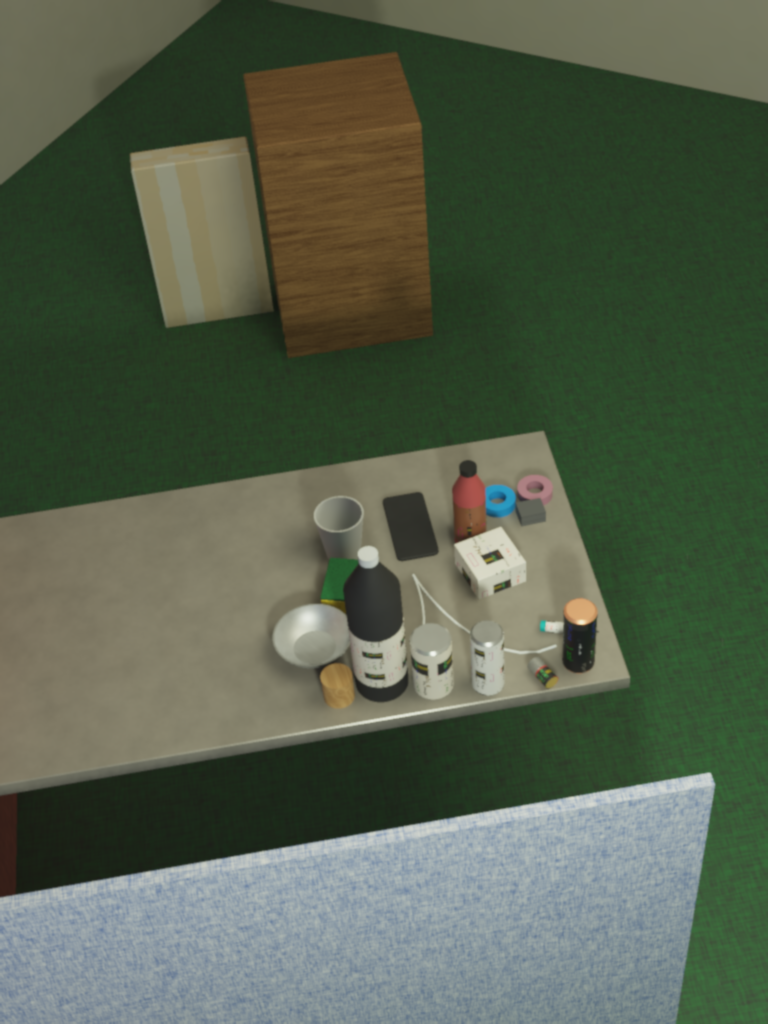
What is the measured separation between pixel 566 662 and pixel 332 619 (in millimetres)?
401

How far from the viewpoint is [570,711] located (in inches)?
128.76

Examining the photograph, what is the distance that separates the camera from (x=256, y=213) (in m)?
4.076

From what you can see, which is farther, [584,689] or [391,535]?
[391,535]

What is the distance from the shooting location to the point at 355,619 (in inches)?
89.63

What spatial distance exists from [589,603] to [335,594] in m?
0.443

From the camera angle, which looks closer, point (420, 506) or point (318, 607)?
point (318, 607)

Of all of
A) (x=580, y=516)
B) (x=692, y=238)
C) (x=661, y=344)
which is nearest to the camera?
(x=580, y=516)

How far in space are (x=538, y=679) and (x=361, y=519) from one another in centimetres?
41.8

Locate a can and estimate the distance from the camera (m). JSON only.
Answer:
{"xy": [432, 661], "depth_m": 2.333}

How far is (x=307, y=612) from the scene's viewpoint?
2521 mm

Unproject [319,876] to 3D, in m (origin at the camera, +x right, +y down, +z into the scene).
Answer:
(-0.088, 0.499, 2.033)

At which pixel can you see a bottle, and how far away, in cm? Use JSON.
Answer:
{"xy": [376, 629], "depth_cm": 228.0}

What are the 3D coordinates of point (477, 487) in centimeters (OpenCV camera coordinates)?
(16.0, -4.2, 253.5)

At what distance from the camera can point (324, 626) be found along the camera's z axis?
99.23 inches

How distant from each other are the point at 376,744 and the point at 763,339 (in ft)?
5.504

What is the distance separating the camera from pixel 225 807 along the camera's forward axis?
10.362 feet

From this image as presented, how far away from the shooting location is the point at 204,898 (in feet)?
6.648

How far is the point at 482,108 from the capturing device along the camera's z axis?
501.6 cm
